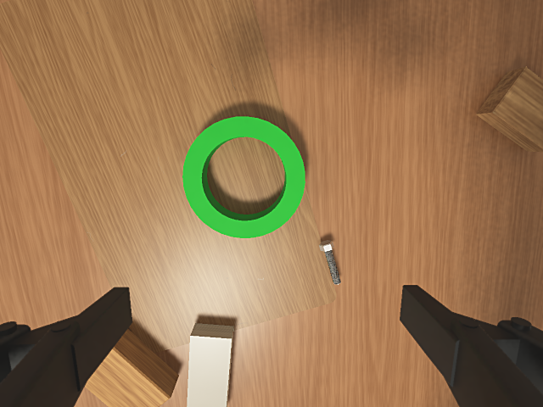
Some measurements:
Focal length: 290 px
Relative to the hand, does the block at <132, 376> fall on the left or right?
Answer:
left
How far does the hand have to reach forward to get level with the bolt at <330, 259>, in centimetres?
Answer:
17.6 cm
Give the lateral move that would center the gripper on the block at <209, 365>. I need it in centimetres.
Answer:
6.0 cm to the left
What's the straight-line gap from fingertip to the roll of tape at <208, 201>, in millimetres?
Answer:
169 mm
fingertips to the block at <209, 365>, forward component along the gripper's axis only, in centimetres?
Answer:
16.6 cm
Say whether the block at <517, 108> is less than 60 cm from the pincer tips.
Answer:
yes
